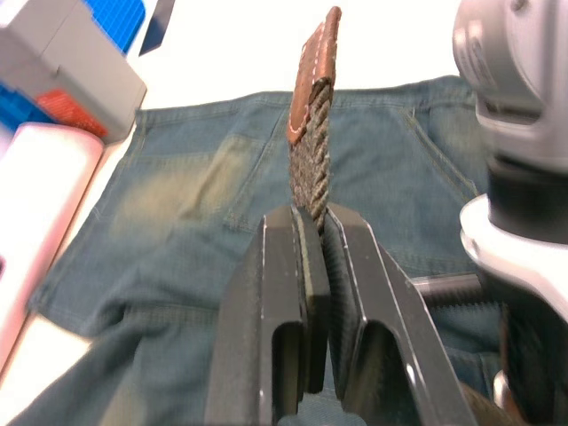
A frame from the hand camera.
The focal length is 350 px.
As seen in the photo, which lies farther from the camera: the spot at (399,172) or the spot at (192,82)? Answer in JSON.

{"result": "spot at (192,82)"}

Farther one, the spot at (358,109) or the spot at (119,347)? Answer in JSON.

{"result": "spot at (358,109)"}

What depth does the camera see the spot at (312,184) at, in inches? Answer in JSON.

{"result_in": 3.4}

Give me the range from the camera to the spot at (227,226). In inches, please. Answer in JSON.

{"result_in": 13.1}

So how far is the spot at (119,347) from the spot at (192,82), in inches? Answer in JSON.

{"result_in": 15.9}

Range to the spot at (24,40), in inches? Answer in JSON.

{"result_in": 14.9}

